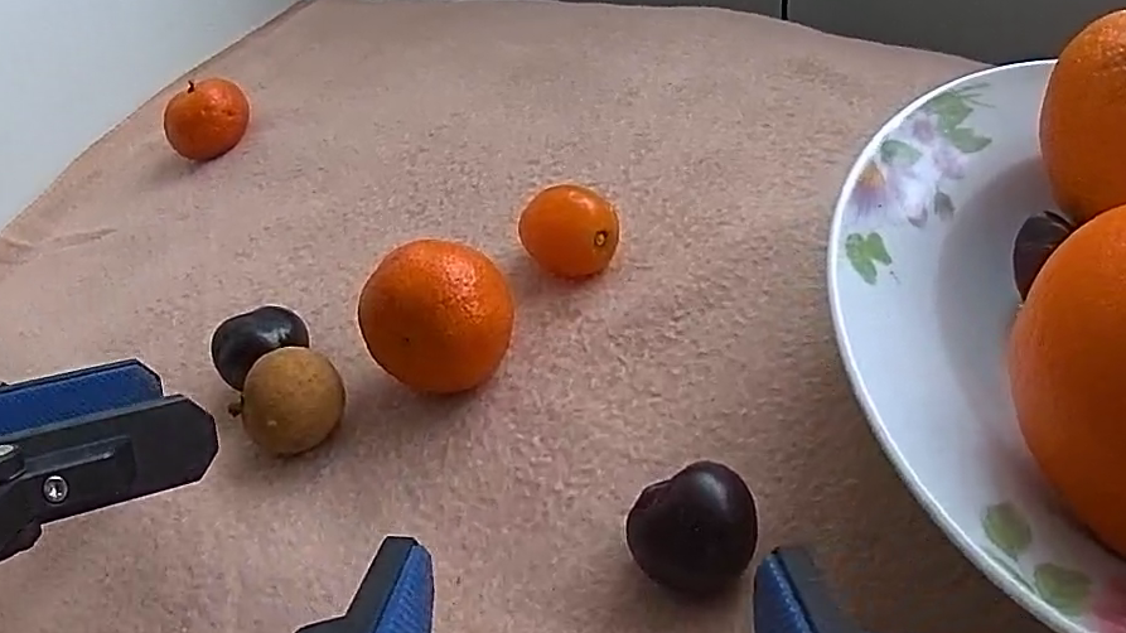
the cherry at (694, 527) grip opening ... 25 mm
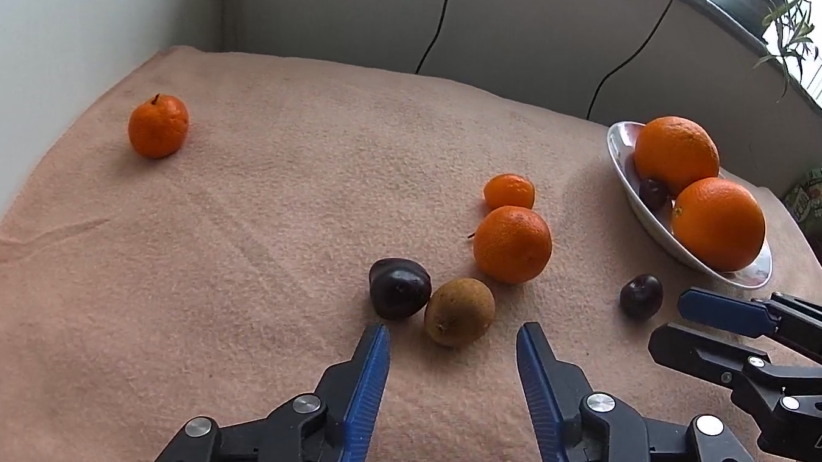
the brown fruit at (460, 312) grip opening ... 26 mm
